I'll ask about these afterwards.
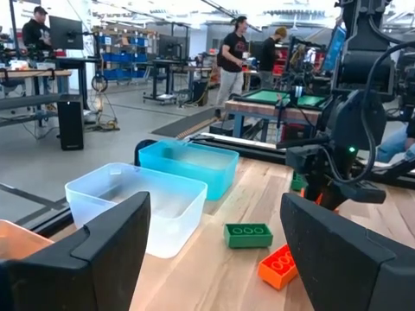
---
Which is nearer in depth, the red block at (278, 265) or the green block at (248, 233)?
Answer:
The red block
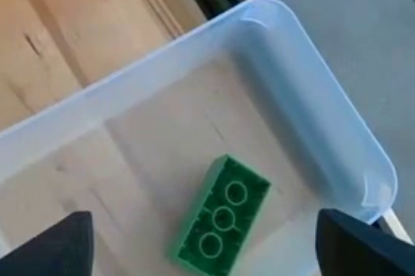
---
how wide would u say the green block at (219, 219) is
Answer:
Approximately 35 mm
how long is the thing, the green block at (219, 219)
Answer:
Approximately 64 mm
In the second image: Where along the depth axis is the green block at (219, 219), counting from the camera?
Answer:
Approximately 262 mm
